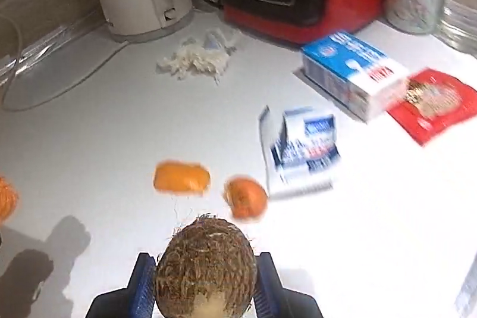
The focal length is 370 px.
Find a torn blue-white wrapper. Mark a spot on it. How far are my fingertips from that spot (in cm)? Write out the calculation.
Where the fingertips would meet: pixel (206, 274), depth ≈ 12.9 cm
Torn blue-white wrapper: pixel (302, 150), depth ≈ 32.8 cm
Forward = object depth - fingertip depth = 32.8 - 12.9 = 19.9 cm
Right of the fingertips ≈ 9.0 cm
Down from the fingertips ≈ -5.7 cm
Straight-line distance = sqrt(forward^2 + right^2 + down^2) = sqrt(19.9^2 + 9.0^2 + (-5.7)^2) = 22.6 cm
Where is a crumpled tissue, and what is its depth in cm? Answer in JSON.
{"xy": [197, 56], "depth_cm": 43.7}
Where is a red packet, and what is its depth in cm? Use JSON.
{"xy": [435, 102], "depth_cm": 32.9}
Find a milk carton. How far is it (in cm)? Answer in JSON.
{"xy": [353, 72], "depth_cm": 33.3}
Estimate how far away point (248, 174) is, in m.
0.329
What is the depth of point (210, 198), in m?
0.321
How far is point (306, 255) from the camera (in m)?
0.266
